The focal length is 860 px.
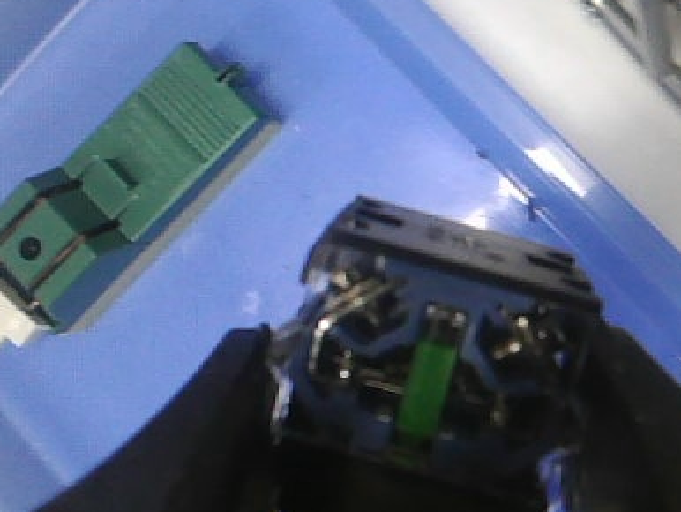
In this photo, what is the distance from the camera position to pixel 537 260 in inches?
4.75

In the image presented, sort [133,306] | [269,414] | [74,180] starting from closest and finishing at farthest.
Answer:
[269,414] → [74,180] → [133,306]

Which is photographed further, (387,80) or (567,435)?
(387,80)

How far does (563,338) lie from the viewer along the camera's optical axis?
107mm

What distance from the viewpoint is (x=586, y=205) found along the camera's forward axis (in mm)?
297

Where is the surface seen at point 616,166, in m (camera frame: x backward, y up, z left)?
(-0.323, 0.034, -0.106)

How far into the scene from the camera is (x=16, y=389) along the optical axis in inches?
15.14

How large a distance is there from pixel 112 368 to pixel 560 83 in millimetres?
216

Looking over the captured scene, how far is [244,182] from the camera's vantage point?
357 mm

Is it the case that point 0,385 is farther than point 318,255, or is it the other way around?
point 0,385

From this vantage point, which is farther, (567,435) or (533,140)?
(533,140)

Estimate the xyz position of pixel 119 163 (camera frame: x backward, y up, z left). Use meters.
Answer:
(-0.335, 0.035, 0.083)

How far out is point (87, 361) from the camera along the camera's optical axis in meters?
0.377

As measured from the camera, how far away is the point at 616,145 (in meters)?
0.323

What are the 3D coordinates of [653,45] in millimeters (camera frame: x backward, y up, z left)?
(-275, 70, -103)

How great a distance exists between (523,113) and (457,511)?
217 millimetres

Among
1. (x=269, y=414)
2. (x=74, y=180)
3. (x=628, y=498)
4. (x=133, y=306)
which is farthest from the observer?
(x=133, y=306)

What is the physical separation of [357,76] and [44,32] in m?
0.134

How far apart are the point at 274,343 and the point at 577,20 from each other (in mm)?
252

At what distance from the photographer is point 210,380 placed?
107 millimetres

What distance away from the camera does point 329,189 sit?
34.8 cm

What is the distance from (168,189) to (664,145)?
0.189 metres

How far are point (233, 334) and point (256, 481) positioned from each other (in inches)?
0.90
